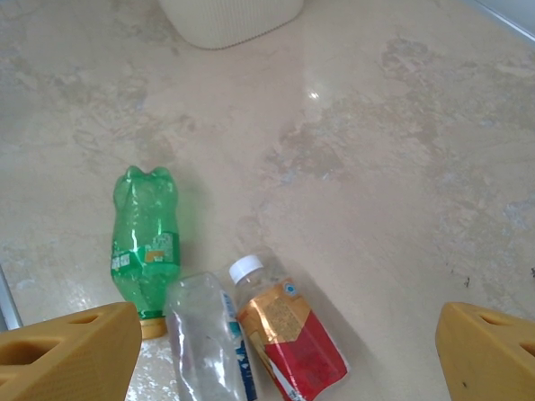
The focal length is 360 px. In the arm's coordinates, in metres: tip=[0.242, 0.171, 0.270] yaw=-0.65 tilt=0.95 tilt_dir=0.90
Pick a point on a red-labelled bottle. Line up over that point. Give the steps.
Red-labelled bottle: pixel (294, 346)
Going straight down, the gripper lands at: (284, 357)
Offset right in the picture ≈ 0.008 m
Offset up in the picture ≈ 0.008 m
Picture right, in the arm's axes = (cos(yaw), sin(yaw)) = (cos(-0.65), sin(-0.65)) = (0.796, -0.605)
Picture up, in the arm's axes = (-sin(yaw), cos(yaw)) = (0.605, 0.796)
Move = offset right · picture right + offset up · picture up = 0.008 · (0.796, -0.605) + 0.008 · (0.605, 0.796) = (0.011, 0.002) m
New position = tip + move = (0.242, 0.171) + (0.011, 0.002) = (0.253, 0.173) m
Distance to move = √(0.011² + 0.002²) = 0.011 m
Lined up before moving (within 0.02 m)? 0.011 < 0.02, so yes
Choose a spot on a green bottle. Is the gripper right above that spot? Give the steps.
Green bottle: pixel (145, 240)
Going straight down, the gripper lands at: (284, 357)
Offset right in the picture ≈ -0.127 m
Offset up in the picture ≈ 0.096 m
Picture right, in the arm's axes = (cos(yaw), sin(yaw)) = (cos(-0.65), sin(-0.65)) = (0.796, -0.605)
Picture up, in the arm's axes = (-sin(yaw), cos(yaw)) = (0.605, 0.796)
Move = offset right · picture right + offset up · picture up = -0.127 · (0.796, -0.605) + 0.096 · (0.605, 0.796) = (-0.043, 0.153) m
New position = tip + move = (0.242, 0.171) + (-0.043, 0.153) = (0.199, 0.324) m
Distance to move = √((-0.043)² + 0.153²) = 0.159 m
Lined up (within 0.02 m)? 0.159 ≥ 0.02, so no
